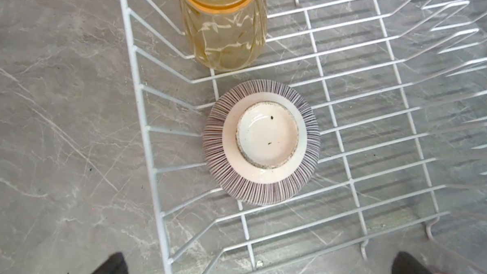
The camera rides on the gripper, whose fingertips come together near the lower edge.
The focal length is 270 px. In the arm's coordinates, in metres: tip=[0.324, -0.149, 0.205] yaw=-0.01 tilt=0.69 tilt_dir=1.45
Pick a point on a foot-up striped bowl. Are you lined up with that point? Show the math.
Foot-up striped bowl: pixel (261, 141)
Where the gripper would land, going straight down: (241, 210)
Error right in the image ≈ 0.012 m
Error up in the image ≈ 0.055 m
Image right, in the arm's axes = (cos(yaw), sin(yaw)) = (cos(-0.01), sin(-0.01)) = (1.000, -0.010)
Image up, in the arm's axes = (-sin(yaw), cos(yaw)) = (0.010, 1.000)
Move = error right · image right + error up · image up = 0.012 · (1.000, -0.010) + 0.055 · (0.010, 1.000) = (0.013, 0.055) m
New position = tip + move = (0.324, -0.149) + (0.013, 0.055) = (0.337, -0.094) m
Distance to move = √(0.013² + 0.055²) = 0.057 m
Lined up (within 0.02 m)? 0.057 ≥ 0.02, so no
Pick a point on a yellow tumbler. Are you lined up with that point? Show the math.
Yellow tumbler: pixel (220, 0)
Where the gripper would land, going straight down: (241, 210)
Error right in the image ≈ -0.019 m
Error up in the image ≈ 0.144 m
Image right, in the arm's axes = (cos(yaw), sin(yaw)) = (cos(-0.01), sin(-0.01)) = (1.000, -0.010)
Image up, in the arm's axes = (-sin(yaw), cos(yaw)) = (0.010, 1.000)
Move = error right · image right + error up · image up = -0.019 · (1.000, -0.010) + 0.144 · (0.010, 1.000) = (-0.018, 0.144) m
New position = tip + move = (0.324, -0.149) + (-0.018, 0.144) = (0.306, -0.005) m
Distance to move = √((-0.018)² + 0.144²) = 0.145 m
Lined up (within 0.02 m)? 0.145 ≥ 0.02, so no
